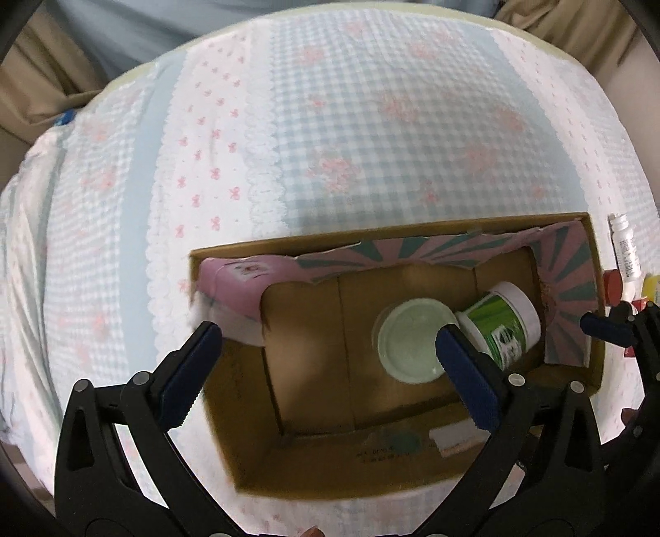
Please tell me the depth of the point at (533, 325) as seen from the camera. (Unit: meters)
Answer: It's 0.14 meters away.
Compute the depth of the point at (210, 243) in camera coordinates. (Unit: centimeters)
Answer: Depth: 22 centimeters.
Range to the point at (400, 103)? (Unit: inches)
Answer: 9 inches from the camera.
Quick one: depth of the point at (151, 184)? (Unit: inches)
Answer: It's 9 inches away.
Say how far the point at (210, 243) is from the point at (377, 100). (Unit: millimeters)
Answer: Best guess: 232 millimeters.
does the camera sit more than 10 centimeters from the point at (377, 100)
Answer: yes
